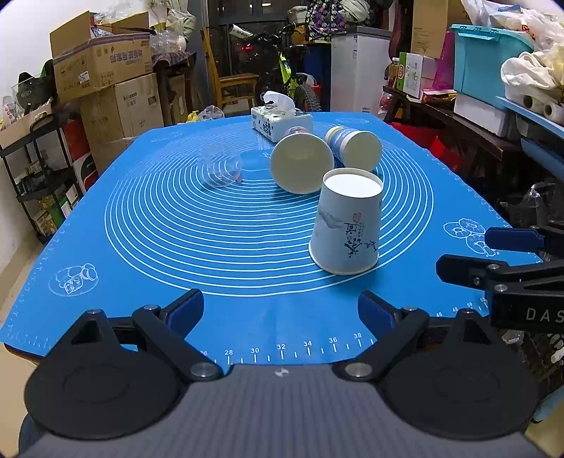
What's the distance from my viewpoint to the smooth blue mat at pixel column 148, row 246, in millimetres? The smooth blue mat at pixel column 148, row 246 lies at roughly 270 mm from the camera.
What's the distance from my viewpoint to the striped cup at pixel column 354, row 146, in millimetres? The striped cup at pixel column 354, row 146 lies at roughly 354 mm from the camera.
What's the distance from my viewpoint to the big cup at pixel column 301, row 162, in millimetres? The big cup at pixel column 301, row 162 lies at roughly 318 mm from the camera.
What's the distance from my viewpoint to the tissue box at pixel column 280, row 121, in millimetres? The tissue box at pixel column 280, row 121 lies at roughly 468 mm from the camera.
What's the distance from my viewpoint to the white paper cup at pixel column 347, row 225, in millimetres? The white paper cup at pixel column 347, row 225 lies at roughly 204 mm from the camera.
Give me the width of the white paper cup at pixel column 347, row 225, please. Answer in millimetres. The white paper cup at pixel column 347, row 225 has a width of 56 mm.
